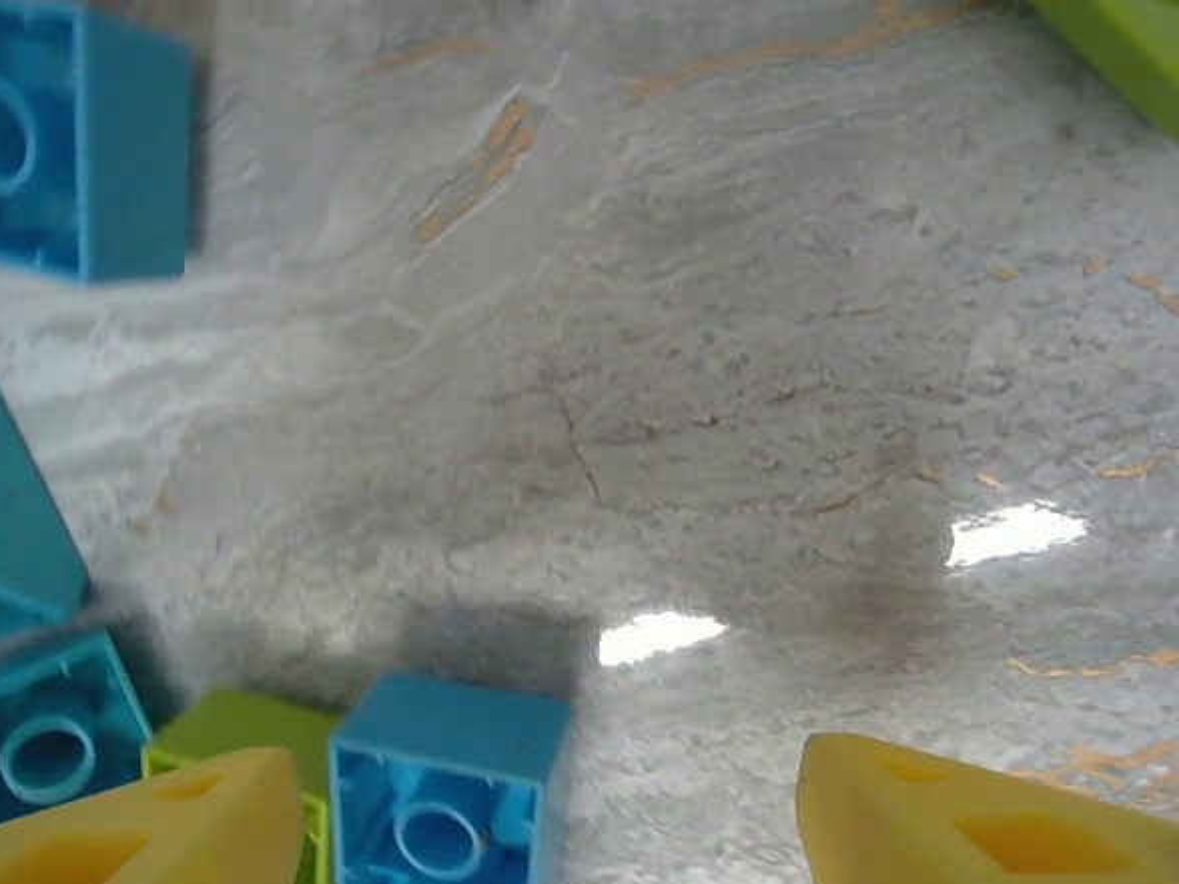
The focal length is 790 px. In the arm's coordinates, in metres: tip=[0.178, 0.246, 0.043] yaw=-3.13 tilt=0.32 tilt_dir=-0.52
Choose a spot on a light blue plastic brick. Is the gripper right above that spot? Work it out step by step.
Light blue plastic brick: pixel (450, 772)
Spot straight below the gripper: (602, 655)
Error right in the picture: about -0.019 m
Error up in the picture: about -0.012 m
Picture right, in the arm's axes = (cos(yaw), sin(yaw)) = (cos(-3.13), sin(-3.13)) = (-1.000, -0.012)
Picture up, in the arm's axes = (-sin(yaw), cos(yaw)) = (0.012, -1.000)
Move = error right * picture right + error up * picture up = -0.019 * (-1.000, -0.012) + (-0.012) * (0.012, -1.000) = (0.019, 0.012) m
New position = tip + move = (0.178, 0.246) + (0.019, 0.012) = (0.197, 0.258) m
Length of the move = sqrt(0.019^2 + 0.012^2) = 0.022 m
Lined up (within 0.02 m)? 0.022 >= 0.02, so no
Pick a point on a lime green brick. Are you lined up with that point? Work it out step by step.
Lime green brick: pixel (231, 720)
Spot straight below the gripper: (602, 655)
Error right in the picture: about -0.061 m
Error up in the picture: about -0.013 m
Picture right, in the arm's axes = (cos(yaw), sin(yaw)) = (cos(-3.13), sin(-3.13)) = (-1.000, -0.012)
Picture up, in the arm's axes = (-sin(yaw), cos(yaw)) = (0.012, -1.000)
Move = error right * picture right + error up * picture up = -0.061 * (-1.000, -0.012) + (-0.013) * (0.012, -1.000) = (0.061, 0.014) m
New position = tip + move = (0.178, 0.246) + (0.061, 0.014) = (0.239, 0.260) m
Length of the move = sqrt(0.061^2 + 0.014^2) = 0.063 m
Lined up (within 0.02 m)? 0.063 >= 0.02, so no
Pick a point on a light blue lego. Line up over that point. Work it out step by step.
Light blue lego: pixel (41, 730)
Spot straight below the gripper: (602, 655)
Error right in the picture: about -0.093 m
Error up in the picture: about -0.016 m
Picture right, in the arm's axes = (cos(yaw), sin(yaw)) = (cos(-3.13), sin(-3.13)) = (-1.000, -0.012)
Picture up, in the arm's axes = (-sin(yaw), cos(yaw)) = (0.012, -1.000)
Move = error right * picture right + error up * picture up = -0.093 * (-1.000, -0.012) + (-0.016) * (0.012, -1.000) = (0.093, 0.017) m
New position = tip + move = (0.178, 0.246) + (0.093, 0.017) = (0.271, 0.263) m
Length of the move = sqrt(0.093^2 + 0.017^2) = 0.095 m
Lined up before moving (within 0.02 m)? 0.095 >= 0.02, so no
